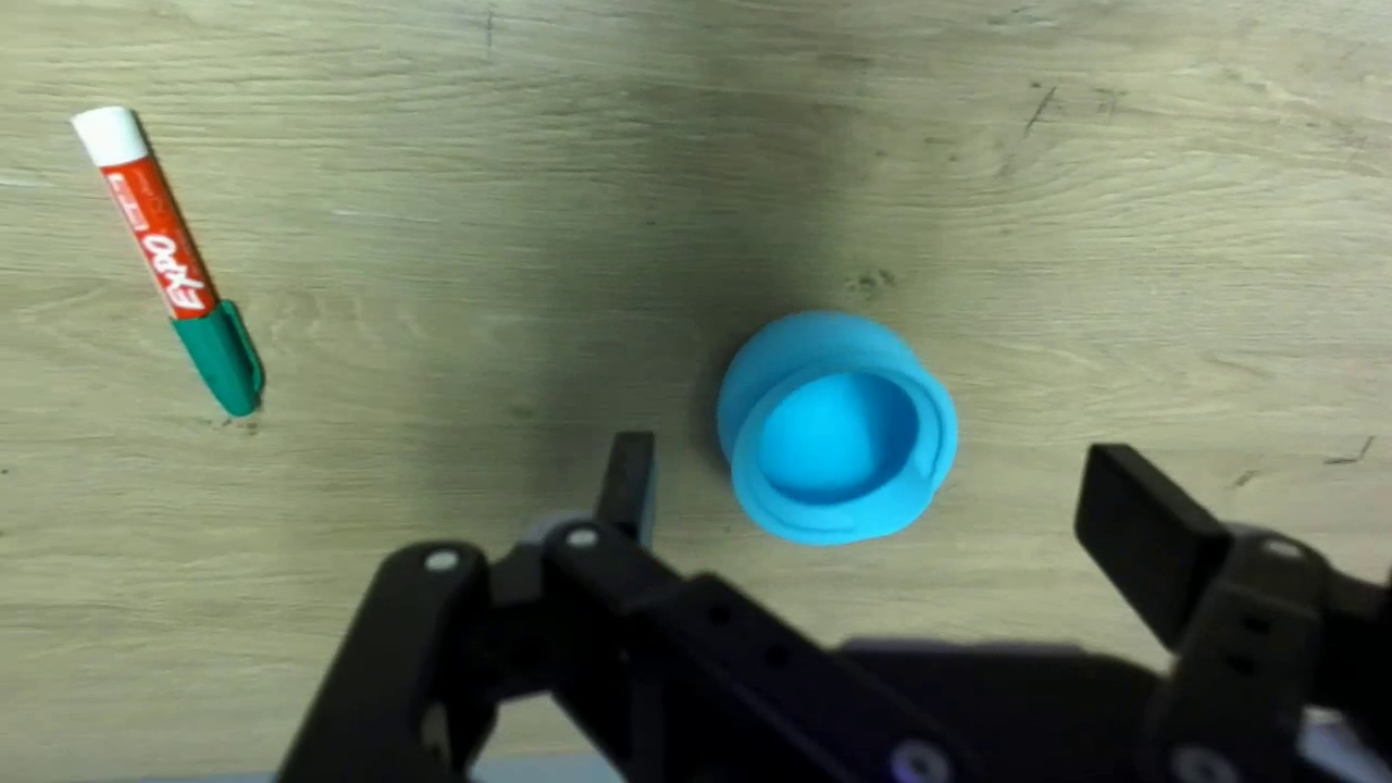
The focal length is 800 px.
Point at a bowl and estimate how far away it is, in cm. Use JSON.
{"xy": [833, 517], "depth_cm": 36.7}
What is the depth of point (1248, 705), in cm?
7.8
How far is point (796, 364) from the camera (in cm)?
33.8
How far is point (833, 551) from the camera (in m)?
0.47
